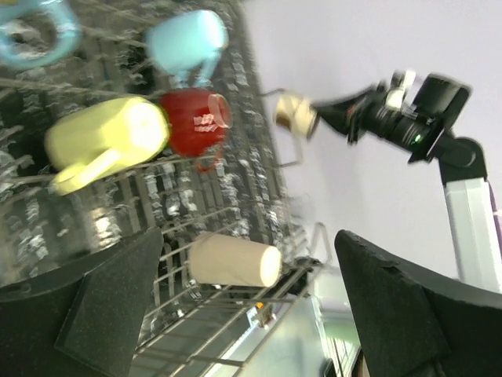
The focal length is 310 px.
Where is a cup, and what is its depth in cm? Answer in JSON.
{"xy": [198, 113], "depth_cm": 46.7}
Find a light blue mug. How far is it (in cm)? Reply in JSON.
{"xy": [189, 41], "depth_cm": 47.4}
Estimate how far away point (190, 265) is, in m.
0.491
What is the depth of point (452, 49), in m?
0.692
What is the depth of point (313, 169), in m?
0.914
